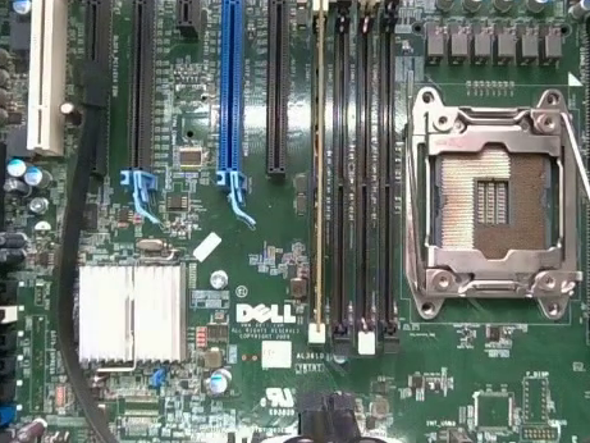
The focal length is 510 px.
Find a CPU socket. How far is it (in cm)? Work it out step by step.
Position in the image: (489, 170)
Edges: (493, 108), (493, 297)
Size in the image = 297 − 108 = 189 px
Real size ≈ 8.4 cm
Depth = focal length × real size ÷ size in the image = 510 × 8.4 ÷ 189 = 22.7 cm
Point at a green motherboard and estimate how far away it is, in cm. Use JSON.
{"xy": [512, 370], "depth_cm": 22.3}
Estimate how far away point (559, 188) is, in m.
0.219
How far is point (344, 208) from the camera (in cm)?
22.2
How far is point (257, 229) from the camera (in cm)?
22.6
